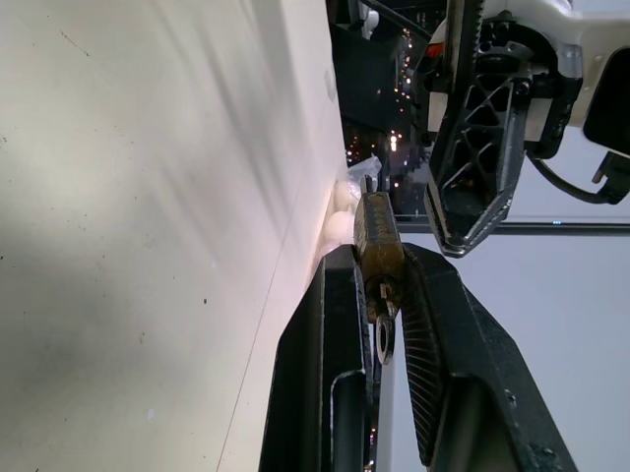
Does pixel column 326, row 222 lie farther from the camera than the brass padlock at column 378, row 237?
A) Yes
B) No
A
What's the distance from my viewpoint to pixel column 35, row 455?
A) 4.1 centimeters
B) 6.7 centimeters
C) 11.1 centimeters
C
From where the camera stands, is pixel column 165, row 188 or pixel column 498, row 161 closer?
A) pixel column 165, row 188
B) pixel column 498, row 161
B
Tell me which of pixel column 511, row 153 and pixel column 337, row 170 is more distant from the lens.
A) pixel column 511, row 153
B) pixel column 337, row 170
B
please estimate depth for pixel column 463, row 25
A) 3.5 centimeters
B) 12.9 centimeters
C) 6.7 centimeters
B
